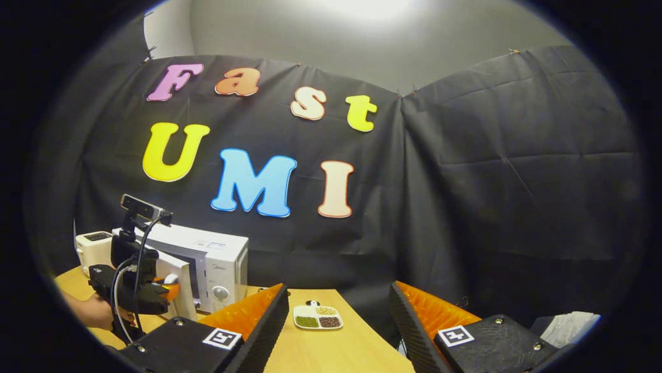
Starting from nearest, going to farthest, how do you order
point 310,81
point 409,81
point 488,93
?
point 488,93 < point 310,81 < point 409,81

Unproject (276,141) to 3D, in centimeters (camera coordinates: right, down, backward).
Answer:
(-25.9, -24.5, -91.8)

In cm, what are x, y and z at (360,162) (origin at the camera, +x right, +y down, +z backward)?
(15.3, -14.5, -105.1)

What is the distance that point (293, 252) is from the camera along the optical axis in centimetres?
84.8

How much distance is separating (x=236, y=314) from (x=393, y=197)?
1000 millimetres

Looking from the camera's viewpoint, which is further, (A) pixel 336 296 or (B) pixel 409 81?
(B) pixel 409 81

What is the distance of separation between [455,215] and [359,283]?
1.933 ft

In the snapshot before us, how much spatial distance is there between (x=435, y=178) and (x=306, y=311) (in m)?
0.849

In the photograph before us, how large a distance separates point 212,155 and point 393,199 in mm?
912

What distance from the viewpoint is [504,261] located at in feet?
1.598

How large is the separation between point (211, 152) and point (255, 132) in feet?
0.748

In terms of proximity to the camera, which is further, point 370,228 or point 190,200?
point 370,228

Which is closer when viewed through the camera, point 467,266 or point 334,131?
point 467,266

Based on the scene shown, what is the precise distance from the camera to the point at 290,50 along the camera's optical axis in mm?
1127

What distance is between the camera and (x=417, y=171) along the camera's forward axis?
0.978m

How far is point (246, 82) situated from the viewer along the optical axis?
90.4 cm

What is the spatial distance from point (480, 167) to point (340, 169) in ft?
2.129

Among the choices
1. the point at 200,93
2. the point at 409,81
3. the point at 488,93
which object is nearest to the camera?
the point at 488,93

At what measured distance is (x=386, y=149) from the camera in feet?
3.615

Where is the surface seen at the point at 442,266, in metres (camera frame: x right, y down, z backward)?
(0.487, 0.387, -0.729)

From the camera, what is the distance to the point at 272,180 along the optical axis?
0.882 meters

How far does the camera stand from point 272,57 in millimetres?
1072

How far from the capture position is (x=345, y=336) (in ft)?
1.413
